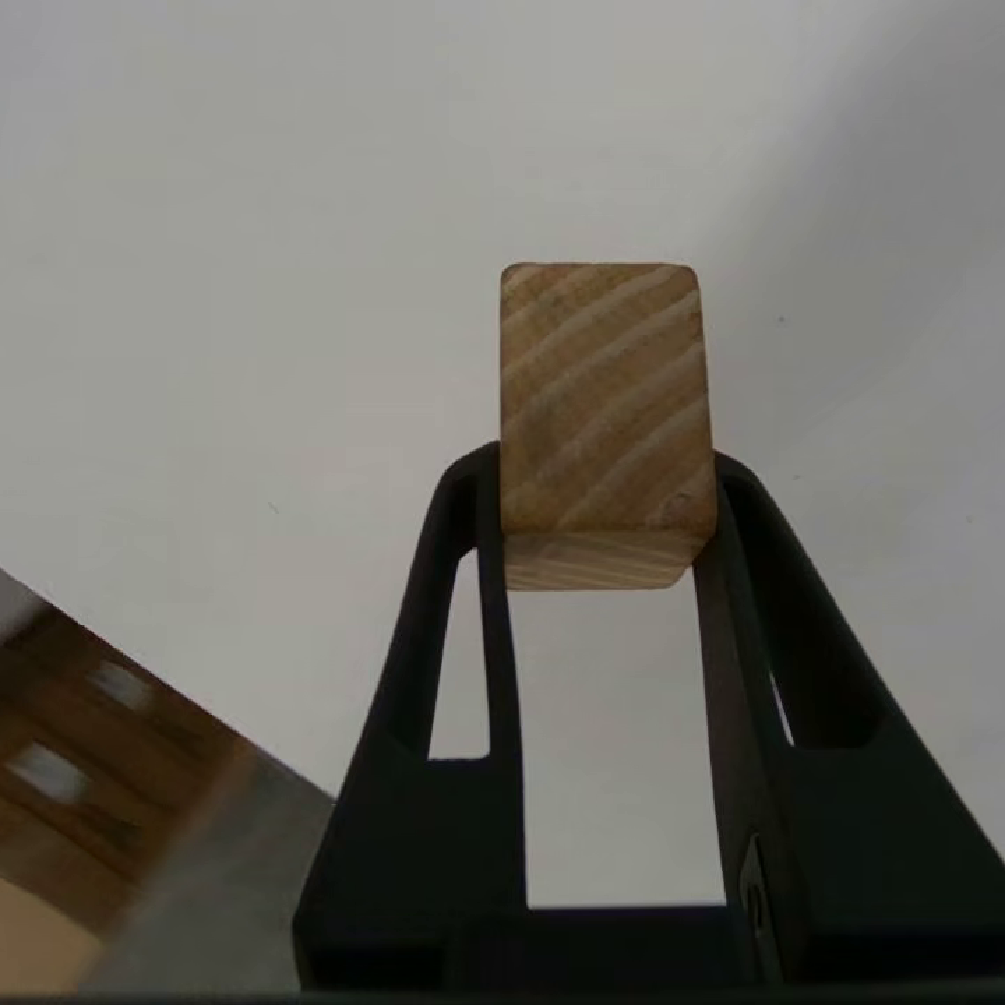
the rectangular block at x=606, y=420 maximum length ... 4.5 centimeters
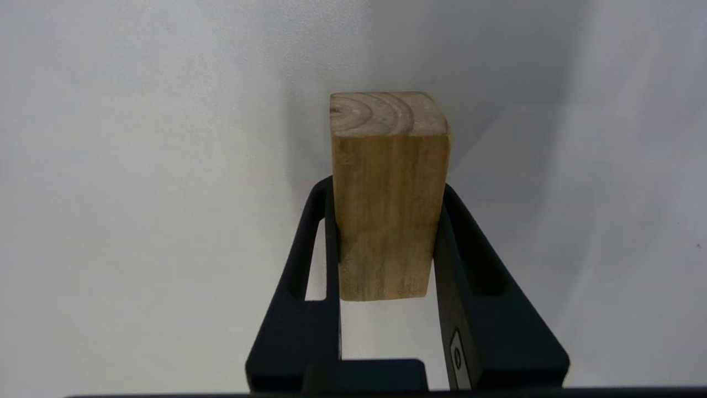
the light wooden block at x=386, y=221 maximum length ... 6.3 centimeters
